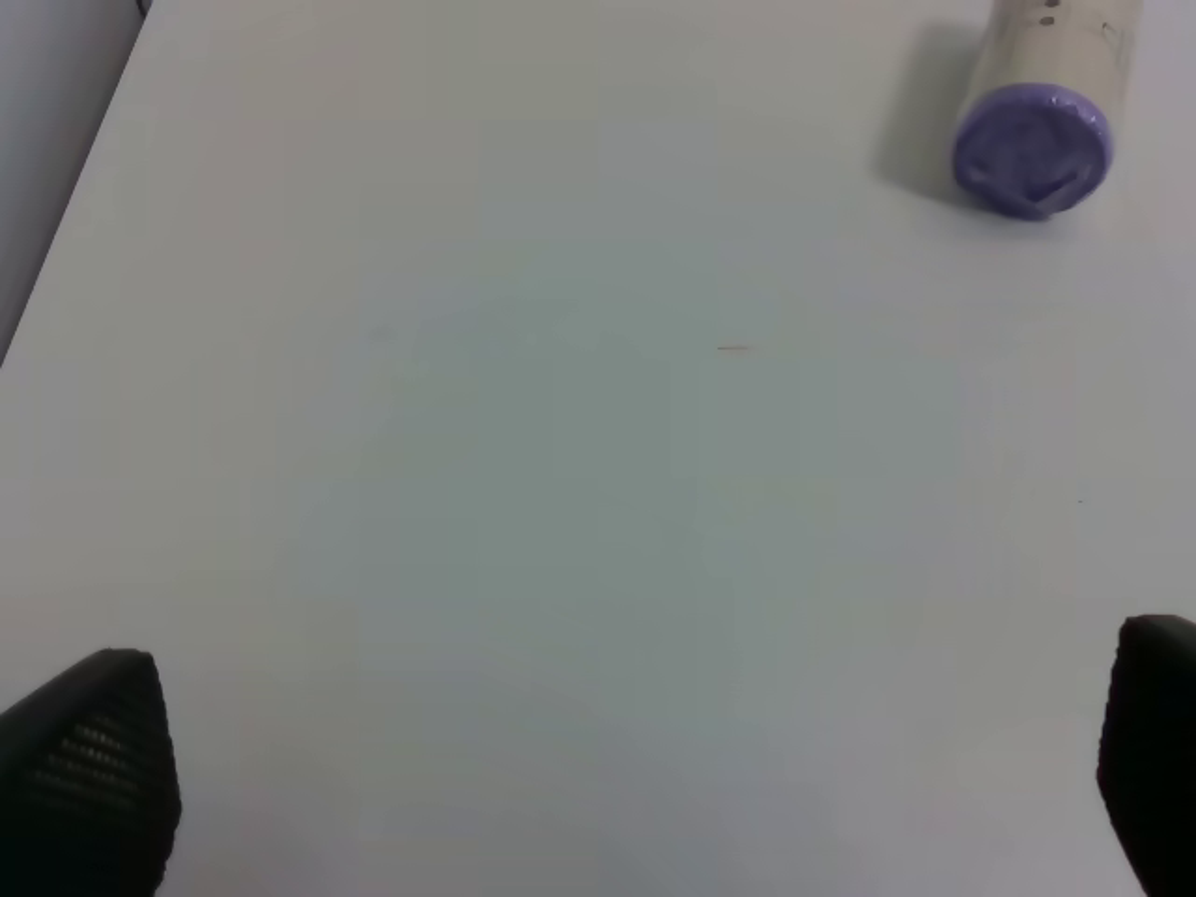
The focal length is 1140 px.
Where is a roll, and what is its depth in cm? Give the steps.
Pixel: (1039, 120)
Opposite edges: (971, 87), (1119, 116)
Apparent size = √((1119 - 971)² + (116 - 87)²) = 151 px
Actual size ≈ 5.8 cm
Depth = focal length · actual size / apparent size = 1140 · 5.8 / 151 = 43.8 cm
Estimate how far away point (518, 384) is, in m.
0.44
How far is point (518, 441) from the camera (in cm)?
42.4
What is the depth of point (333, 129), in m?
0.52
